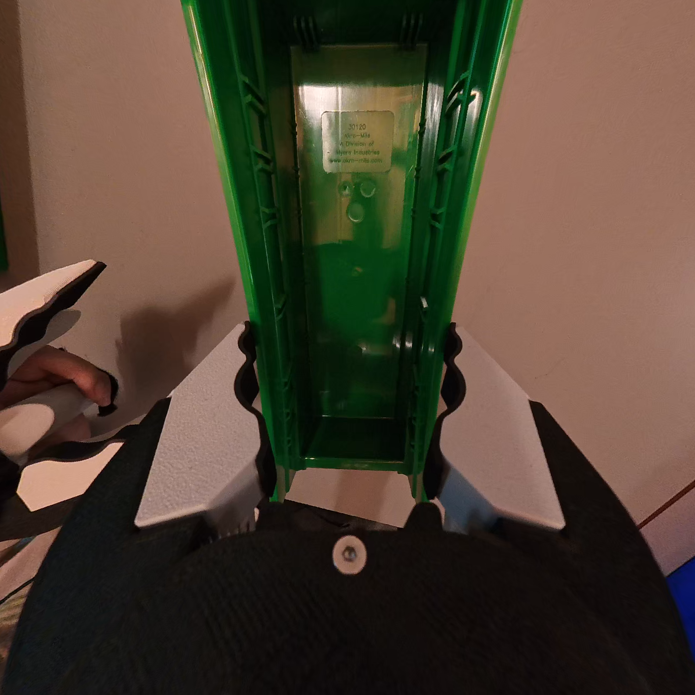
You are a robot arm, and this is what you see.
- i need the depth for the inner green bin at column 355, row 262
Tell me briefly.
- Close to 189 mm.
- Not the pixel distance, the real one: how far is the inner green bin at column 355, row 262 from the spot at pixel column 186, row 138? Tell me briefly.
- Around 157 mm.
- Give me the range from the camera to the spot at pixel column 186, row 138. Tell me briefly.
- Roughly 215 mm.
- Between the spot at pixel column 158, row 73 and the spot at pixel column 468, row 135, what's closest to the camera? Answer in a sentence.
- It's the spot at pixel column 468, row 135.
